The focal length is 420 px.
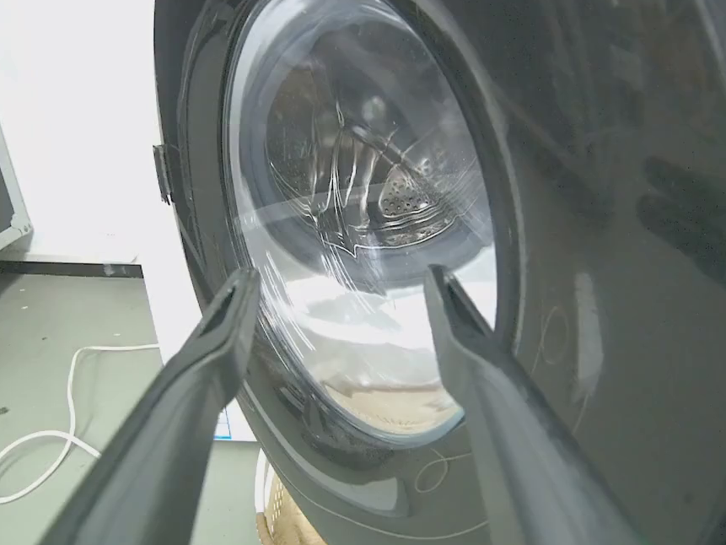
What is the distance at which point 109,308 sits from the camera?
40.36 inches

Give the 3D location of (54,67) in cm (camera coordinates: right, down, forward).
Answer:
(-70.0, -46.3, 87.4)

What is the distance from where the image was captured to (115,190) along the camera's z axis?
1.020m

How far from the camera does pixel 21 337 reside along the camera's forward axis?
91.2 cm

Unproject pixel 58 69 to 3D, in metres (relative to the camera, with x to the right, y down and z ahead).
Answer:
(-0.691, -0.459, 0.876)

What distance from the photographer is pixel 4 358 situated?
852 millimetres

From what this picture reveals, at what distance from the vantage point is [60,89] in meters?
0.898

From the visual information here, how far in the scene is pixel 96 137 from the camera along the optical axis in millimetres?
956

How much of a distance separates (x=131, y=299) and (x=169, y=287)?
2.146ft

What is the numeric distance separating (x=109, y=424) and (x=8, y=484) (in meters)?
0.156

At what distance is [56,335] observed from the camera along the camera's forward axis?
0.925m

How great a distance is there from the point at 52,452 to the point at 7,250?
753mm

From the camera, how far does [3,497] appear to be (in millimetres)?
591

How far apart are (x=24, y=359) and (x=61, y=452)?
1.030 feet

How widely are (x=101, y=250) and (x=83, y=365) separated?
38.0 cm

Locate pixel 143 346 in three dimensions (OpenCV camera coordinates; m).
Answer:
(-0.484, 0.163, 0.898)

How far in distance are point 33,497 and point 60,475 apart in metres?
0.043

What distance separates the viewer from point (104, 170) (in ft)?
3.272

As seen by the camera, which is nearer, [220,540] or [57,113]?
[220,540]
